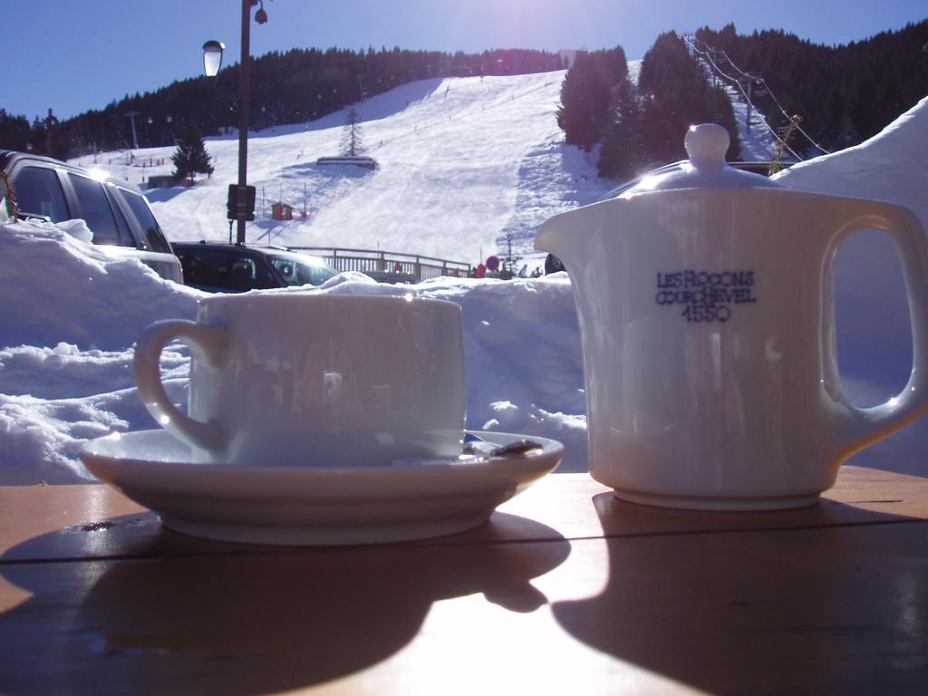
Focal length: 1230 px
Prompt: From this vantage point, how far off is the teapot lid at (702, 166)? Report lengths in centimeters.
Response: 42.1 centimeters.

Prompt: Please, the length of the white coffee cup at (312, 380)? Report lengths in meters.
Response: Estimated 0.105 meters.

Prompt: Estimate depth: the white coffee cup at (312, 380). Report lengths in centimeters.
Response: Somewhere near 39.4 centimeters.

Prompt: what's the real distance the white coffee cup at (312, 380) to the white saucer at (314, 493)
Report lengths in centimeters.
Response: roughly 3.7 centimeters

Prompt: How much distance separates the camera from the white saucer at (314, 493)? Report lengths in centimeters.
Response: About 38.3 centimeters.

